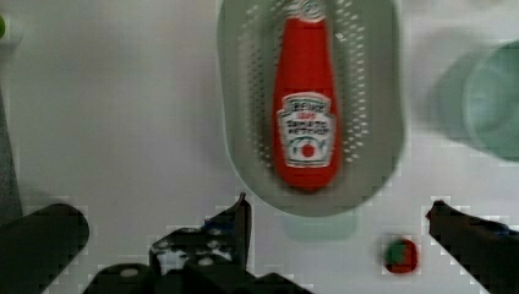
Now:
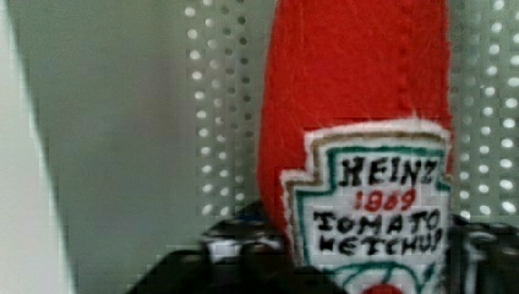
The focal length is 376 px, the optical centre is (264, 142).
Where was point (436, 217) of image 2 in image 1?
moved
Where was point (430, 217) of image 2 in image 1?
moved
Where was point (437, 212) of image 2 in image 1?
moved
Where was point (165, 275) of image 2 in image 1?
on the gripper
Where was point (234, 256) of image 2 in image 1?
on the gripper
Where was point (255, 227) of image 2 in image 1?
on the gripper
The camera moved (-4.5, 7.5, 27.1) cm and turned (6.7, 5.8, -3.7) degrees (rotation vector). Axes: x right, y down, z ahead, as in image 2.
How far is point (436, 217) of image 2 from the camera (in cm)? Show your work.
Same point in image 1: it moved, so can't triangulate
Estimated depth ≈ 11.5 cm
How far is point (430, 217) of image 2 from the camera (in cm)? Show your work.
Same point in image 1: it moved, so can't triangulate
Estimated depth ≈ 11.4 cm
